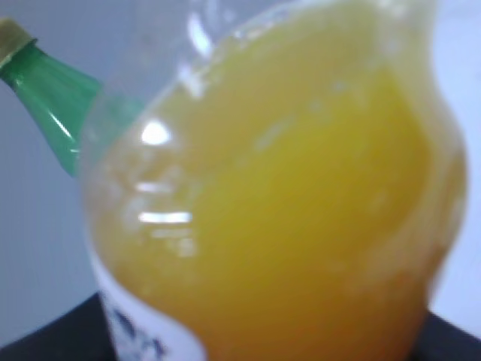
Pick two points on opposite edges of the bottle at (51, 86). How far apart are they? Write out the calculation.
Actual span ~ 3.5 cm
Opposite edges: (25, 105), (76, 70)
Span in the image = sqrt((76 - 25)**2 + (105 - 70)**2) = 62 px
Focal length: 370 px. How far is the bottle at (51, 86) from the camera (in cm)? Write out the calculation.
Depth = focal length * actual span / span in the image = 370 * 3.5 / 62 = 20.9 cm
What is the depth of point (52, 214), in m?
0.347
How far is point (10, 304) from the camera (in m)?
0.322
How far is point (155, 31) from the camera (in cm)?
33.0
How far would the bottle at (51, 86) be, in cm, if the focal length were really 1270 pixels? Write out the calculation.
Depth = focal length * actual span / span in the image = 1270 * 3.5 / 62 = 71.7 cm
